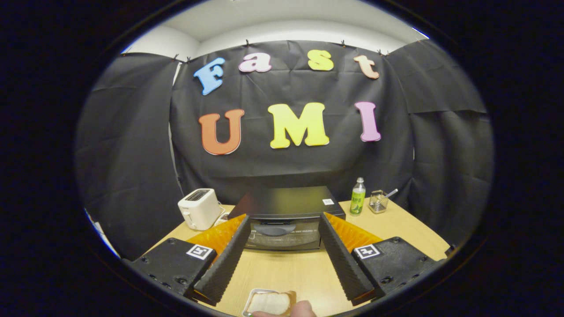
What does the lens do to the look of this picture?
Strong fisheye distortion with dark edges

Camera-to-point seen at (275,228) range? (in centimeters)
Approx. 32.8 centimeters.

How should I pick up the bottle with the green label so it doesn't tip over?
Grip it gently around the middle

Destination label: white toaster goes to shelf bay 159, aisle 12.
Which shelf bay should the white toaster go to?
The white toaster should go to shelf bay 159.

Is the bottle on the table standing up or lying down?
The bottle is standing upright.

